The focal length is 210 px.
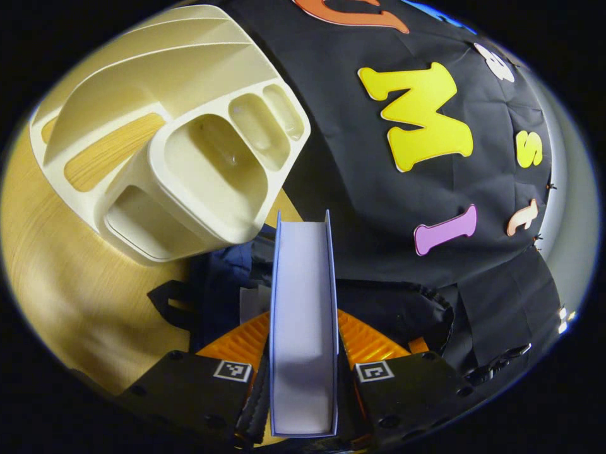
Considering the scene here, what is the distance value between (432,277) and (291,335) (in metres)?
0.846

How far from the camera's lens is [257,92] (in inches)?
6.16

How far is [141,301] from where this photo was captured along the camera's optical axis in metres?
0.156

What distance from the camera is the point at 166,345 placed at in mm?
163

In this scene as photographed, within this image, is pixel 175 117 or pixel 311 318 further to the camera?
pixel 175 117

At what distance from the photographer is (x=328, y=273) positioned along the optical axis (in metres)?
0.127

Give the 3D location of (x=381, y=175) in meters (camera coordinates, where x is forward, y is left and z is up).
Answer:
(0.511, -0.218, 0.163)

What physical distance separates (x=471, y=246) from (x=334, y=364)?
0.897m

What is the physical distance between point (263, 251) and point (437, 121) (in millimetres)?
574

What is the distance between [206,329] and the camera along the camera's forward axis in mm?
185

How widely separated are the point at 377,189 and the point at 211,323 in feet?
1.757

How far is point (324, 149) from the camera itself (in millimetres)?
467

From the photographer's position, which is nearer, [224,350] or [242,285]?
[224,350]

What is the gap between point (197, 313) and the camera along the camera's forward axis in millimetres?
195

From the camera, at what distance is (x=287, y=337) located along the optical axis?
3.90 inches

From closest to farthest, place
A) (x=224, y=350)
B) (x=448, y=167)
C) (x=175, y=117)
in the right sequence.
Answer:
(x=224, y=350), (x=175, y=117), (x=448, y=167)

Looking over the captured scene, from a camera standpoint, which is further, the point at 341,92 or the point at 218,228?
the point at 341,92

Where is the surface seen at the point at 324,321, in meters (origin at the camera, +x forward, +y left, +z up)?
(0.106, -0.012, -0.063)

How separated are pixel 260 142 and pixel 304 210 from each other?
44.0cm

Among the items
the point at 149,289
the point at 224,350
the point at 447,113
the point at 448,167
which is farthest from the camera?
the point at 448,167

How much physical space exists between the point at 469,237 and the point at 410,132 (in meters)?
0.537

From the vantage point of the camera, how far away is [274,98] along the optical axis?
19.7 centimetres

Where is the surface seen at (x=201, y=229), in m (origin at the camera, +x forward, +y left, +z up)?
(0.111, 0.062, -0.001)
